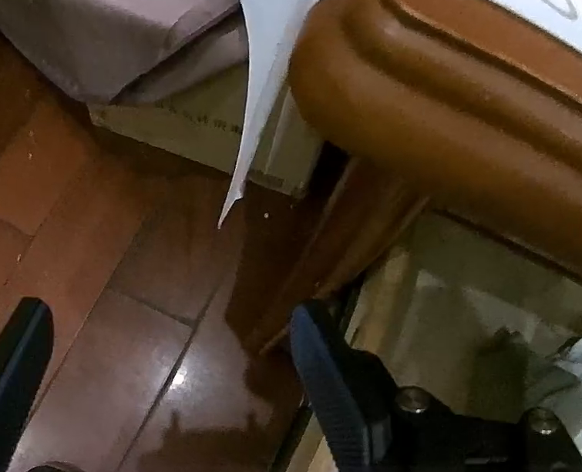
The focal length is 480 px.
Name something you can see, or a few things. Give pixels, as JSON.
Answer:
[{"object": "open wooden drawer", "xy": [443, 341]}]

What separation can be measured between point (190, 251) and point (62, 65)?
291 millimetres

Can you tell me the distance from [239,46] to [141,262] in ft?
0.975

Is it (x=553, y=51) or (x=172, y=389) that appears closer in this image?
(x=553, y=51)

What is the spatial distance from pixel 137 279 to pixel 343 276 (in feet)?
1.234

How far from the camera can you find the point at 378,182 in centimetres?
16.9

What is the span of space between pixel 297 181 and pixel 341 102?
1.651ft

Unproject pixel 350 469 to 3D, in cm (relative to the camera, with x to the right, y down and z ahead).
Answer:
(1.3, 4.3, 8.0)

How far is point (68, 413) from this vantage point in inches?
19.08

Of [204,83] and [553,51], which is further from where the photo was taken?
[204,83]

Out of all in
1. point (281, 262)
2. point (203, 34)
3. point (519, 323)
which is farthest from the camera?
point (281, 262)

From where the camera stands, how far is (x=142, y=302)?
0.548 meters

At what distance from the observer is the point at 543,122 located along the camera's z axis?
8.6 centimetres

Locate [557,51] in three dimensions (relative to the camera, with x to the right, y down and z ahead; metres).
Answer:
(0.061, -0.036, 0.086)

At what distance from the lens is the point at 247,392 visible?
0.536m

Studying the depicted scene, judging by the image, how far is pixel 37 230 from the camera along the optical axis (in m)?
0.551

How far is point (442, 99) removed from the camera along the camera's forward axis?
0.089 meters

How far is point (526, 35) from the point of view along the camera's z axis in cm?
8.6
